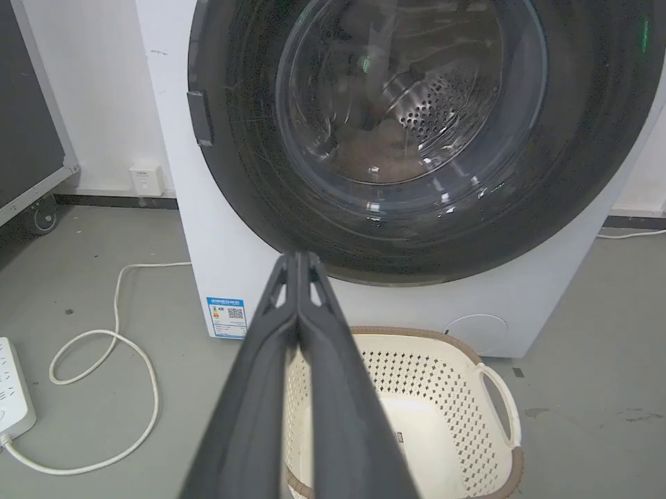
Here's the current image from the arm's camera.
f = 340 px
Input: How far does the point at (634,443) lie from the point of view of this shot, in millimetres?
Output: 583 millimetres.
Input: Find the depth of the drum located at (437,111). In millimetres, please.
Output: 445 millimetres.
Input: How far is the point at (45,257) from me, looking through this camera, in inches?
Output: 35.8 inches.
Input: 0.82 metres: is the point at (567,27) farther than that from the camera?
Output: No.
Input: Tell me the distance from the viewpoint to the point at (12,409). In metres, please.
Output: 0.529 metres.
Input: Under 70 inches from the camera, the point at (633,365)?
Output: Yes.
